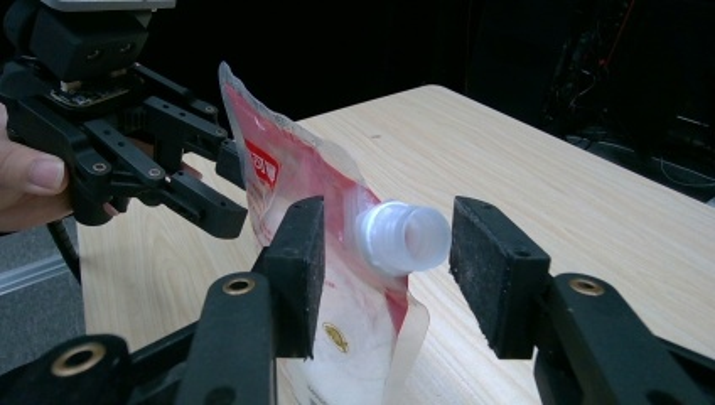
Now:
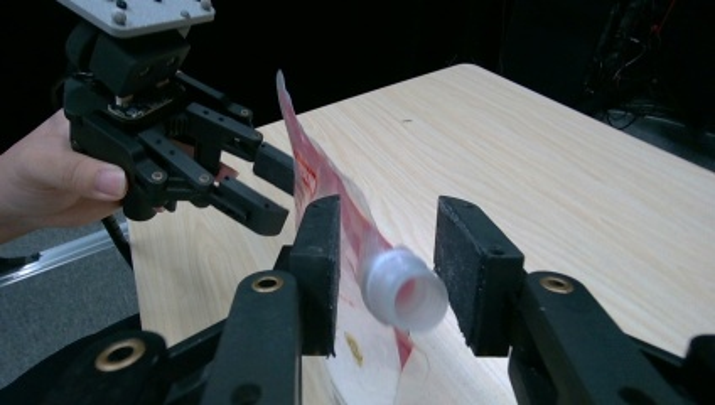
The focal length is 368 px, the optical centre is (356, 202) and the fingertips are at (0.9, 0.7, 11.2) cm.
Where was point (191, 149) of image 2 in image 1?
[150, 147]
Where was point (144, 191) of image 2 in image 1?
[85, 184]
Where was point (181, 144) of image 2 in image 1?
[138, 141]
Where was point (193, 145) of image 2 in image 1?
[152, 144]
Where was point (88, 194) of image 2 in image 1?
[21, 187]
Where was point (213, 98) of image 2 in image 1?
[175, 93]
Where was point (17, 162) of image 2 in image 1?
out of view
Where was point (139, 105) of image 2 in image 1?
[88, 93]
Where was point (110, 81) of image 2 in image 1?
[53, 64]
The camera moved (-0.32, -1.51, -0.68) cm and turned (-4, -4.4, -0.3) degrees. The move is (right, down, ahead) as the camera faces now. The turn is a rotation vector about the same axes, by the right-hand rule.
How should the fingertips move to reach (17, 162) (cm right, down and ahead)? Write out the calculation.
Same point in image 1: out of view, so can't triangulate
Depth: about 20.2 cm
Right of the camera: about -18.8 cm
Down from the camera: about -2.2 cm
From the fingertips = (right, down, depth) - fingertips = (-18.8, -2.2, 20.2) - (0.9, 0.7, 11.2) = (-19.7, -2.9, 9.0) cm
Between the fingers? no
